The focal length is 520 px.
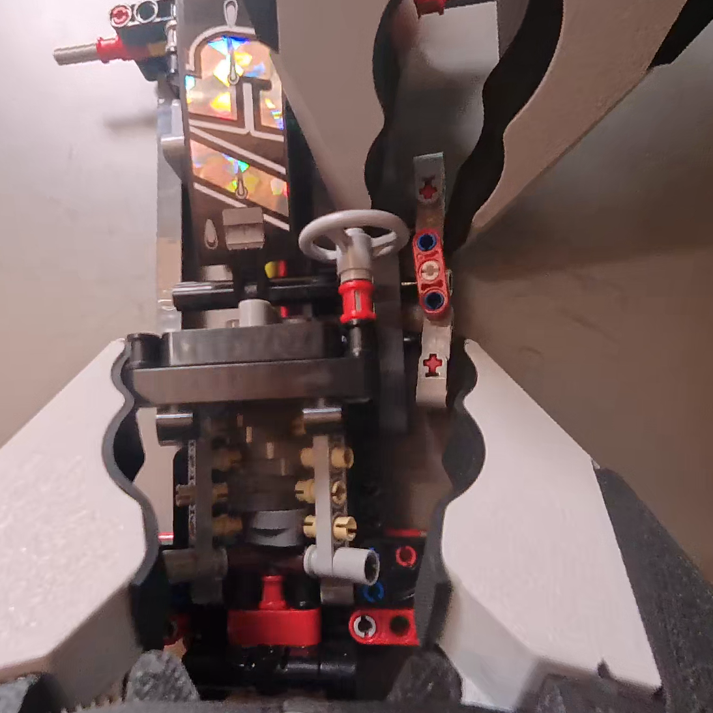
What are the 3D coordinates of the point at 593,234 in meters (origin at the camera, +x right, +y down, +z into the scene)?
(0.066, -0.034, 0.163)

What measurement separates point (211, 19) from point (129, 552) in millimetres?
112

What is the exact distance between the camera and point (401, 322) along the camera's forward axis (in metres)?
0.15

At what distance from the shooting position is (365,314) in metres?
0.11

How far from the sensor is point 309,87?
105mm

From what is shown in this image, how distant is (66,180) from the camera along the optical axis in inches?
6.81

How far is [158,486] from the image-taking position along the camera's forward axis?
15.3cm

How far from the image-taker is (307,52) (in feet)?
0.33

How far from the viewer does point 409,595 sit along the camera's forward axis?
124 millimetres

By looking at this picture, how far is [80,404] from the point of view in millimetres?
97

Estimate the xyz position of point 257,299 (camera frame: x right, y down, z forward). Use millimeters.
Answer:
(-25, -13, 125)

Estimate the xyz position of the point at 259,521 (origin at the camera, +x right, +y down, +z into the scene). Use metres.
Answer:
(-0.024, 0.039, 0.117)

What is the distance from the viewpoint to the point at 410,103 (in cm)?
17.3
